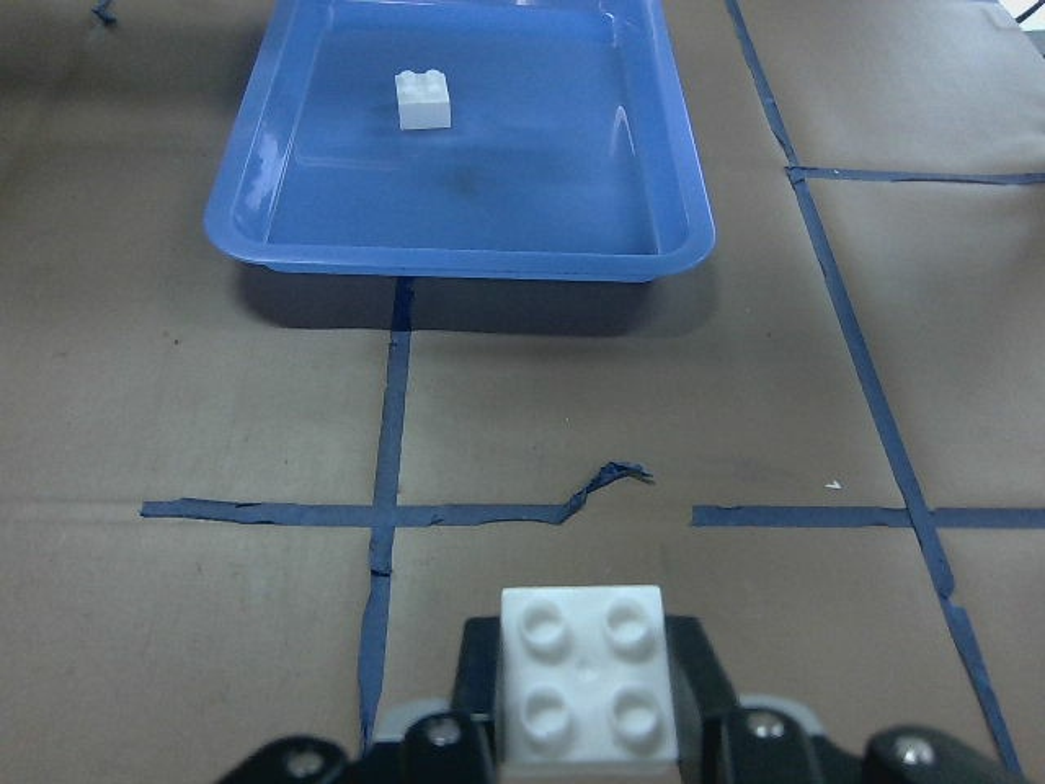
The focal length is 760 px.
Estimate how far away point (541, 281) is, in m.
0.416
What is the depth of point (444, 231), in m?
0.435
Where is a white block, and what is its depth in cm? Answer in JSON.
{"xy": [422, 93], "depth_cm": 47.9}
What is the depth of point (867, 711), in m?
0.292
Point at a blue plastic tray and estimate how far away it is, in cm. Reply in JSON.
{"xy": [564, 172], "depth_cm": 47.2}
